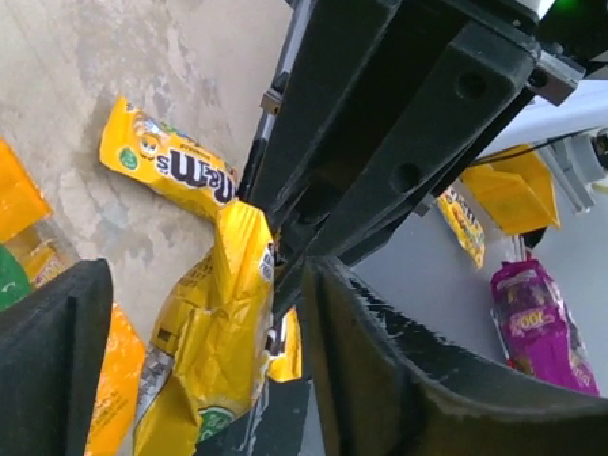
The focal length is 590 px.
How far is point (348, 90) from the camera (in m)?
0.171
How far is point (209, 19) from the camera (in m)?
0.547
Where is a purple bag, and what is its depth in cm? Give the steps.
Location: (532, 316)
Endpoints: (505, 345), (571, 321)
Span in the image = sqrt((571 - 505)**2 + (345 - 321)**2) = 70 px
Real span ~ 8.1 cm
Depth = focal length * real span / span in the image = 590 * 8.1 / 70 = 68.3 cm
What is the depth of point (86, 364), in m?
0.122
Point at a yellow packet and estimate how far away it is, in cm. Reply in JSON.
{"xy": [148, 152], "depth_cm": 39.7}
